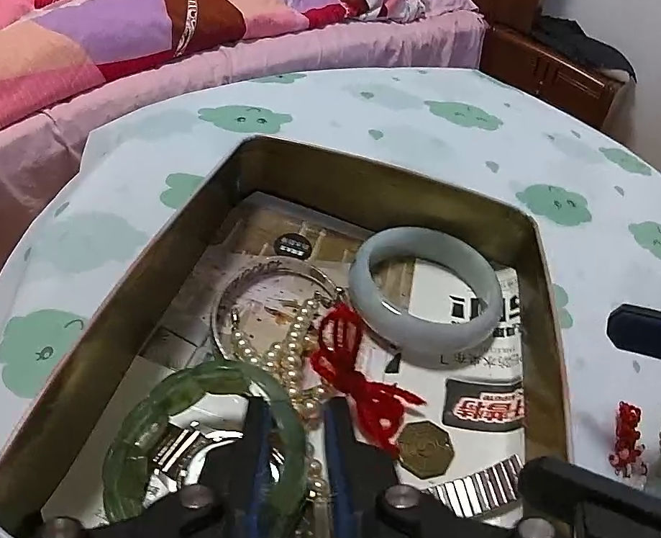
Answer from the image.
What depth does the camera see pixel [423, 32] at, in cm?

120.0 centimeters

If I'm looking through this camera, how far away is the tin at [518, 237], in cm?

20.5 centimeters

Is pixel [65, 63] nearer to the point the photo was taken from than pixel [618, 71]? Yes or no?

Yes

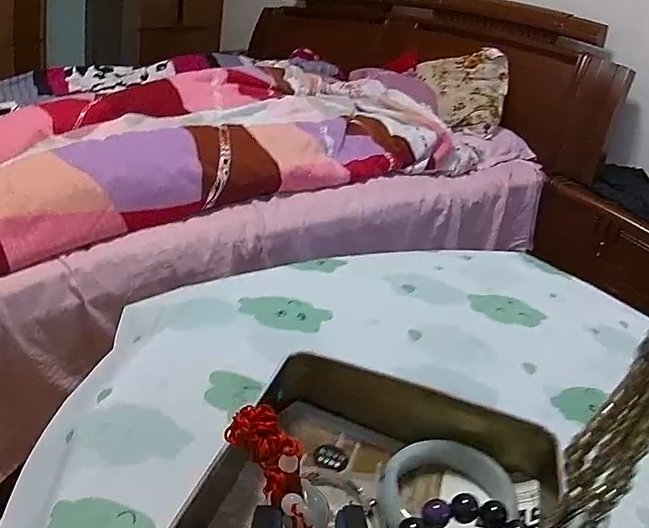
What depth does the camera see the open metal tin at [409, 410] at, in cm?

25.7 centimeters

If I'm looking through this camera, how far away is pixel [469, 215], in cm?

136.4 centimeters

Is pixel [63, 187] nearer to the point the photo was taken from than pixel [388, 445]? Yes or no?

No

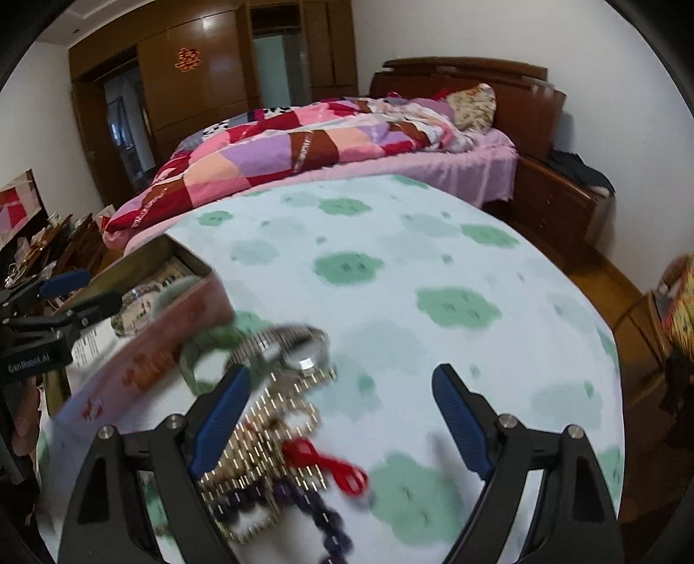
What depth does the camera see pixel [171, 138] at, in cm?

223.1 centimeters

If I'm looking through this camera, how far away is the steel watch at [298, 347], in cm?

18.3 centimeters

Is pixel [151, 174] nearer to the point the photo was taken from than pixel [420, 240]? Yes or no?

No

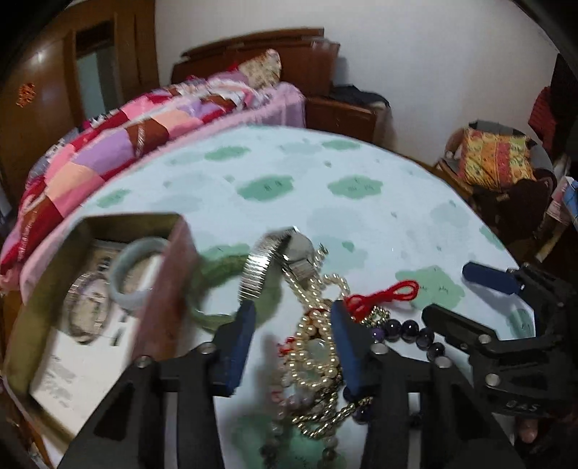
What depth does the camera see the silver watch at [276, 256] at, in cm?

17.7 centimeters

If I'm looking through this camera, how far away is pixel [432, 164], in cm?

147.0 centimeters

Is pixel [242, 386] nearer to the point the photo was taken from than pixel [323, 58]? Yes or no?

Yes

